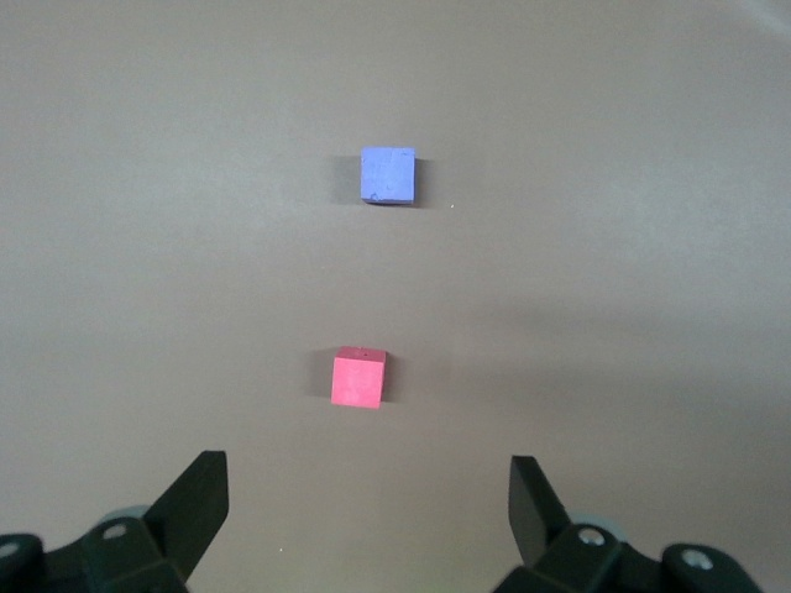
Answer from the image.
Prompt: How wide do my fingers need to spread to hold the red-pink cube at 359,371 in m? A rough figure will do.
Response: about 0.06m

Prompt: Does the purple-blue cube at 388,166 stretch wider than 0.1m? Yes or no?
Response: no

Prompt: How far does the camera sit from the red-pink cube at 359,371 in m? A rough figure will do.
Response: about 0.58m

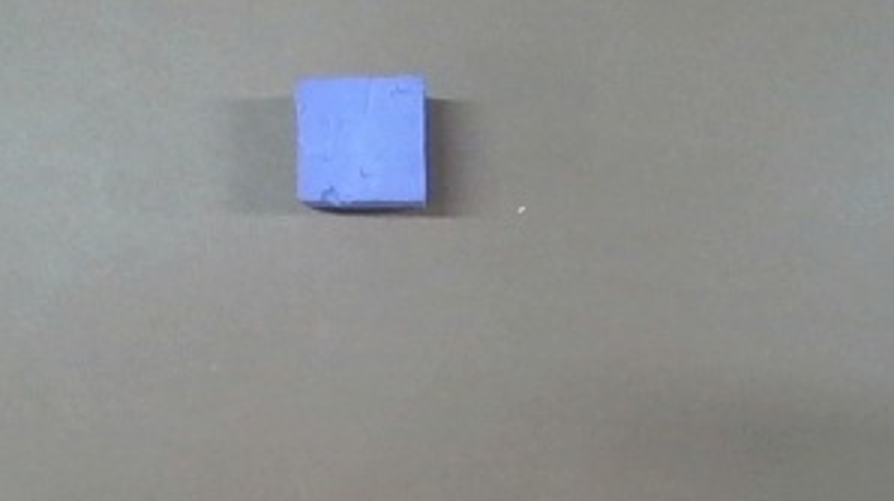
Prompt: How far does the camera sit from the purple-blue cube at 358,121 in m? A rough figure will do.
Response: about 0.55m

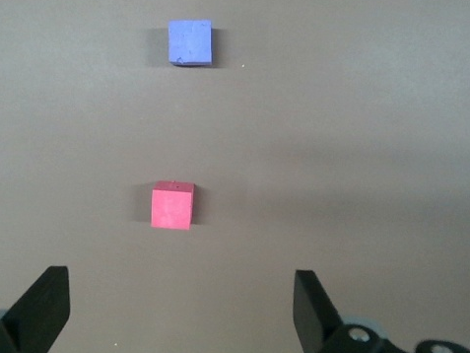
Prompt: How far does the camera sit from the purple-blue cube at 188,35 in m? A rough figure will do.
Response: about 0.54m

